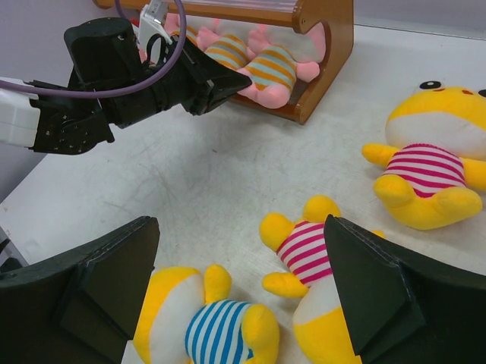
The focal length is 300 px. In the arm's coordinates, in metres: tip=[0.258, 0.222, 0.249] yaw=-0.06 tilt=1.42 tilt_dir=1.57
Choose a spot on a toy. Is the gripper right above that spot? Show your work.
Toy: at (298, 242)
Spot straight below the gripper: (302, 291)
Offset right in the image ≈ 0.003 m
Offset up in the image ≈ 0.048 m
Image right, in the arm's axes = (cos(yaw), sin(yaw)) = (cos(-0.06), sin(-0.06)) = (0.998, -0.060)
Image up, in the arm's axes = (-sin(yaw), cos(yaw)) = (0.060, 0.998)
Move = offset right × image right + offset up × image up = 0.003 × (0.998, -0.060) + 0.048 × (0.060, 0.998) = (0.006, 0.048) m
New position = tip + move = (0.258, 0.222) + (0.006, 0.048) = (0.264, 0.270) m
Distance to move = √(0.006² + 0.048²) = 0.048 m
Lined up (within 0.02 m)? 0.048 ≥ 0.02, so no
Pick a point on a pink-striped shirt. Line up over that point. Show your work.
Pink-striped shirt: at (430, 168)
Spot straight below the gripper: (302, 291)
Offset right in the image ≈ 0.151 m
Offset up in the image ≈ 0.113 m
Image right, in the arm's axes = (cos(yaw), sin(yaw)) = (cos(-0.06), sin(-0.06)) = (0.998, -0.060)
Image up, in the arm's axes = (-sin(yaw), cos(yaw)) = (0.060, 0.998)
Move = offset right × image right + offset up × image up = 0.151 × (0.998, -0.060) + 0.113 × (0.060, 0.998) = (0.157, 0.104) m
New position = tip + move = (0.258, 0.222) + (0.157, 0.104) = (0.415, 0.326) m
Distance to move = √(0.157² + 0.104²) = 0.188 m
Lined up before the move (within 0.02 m)? 0.188 ≥ 0.02, so no
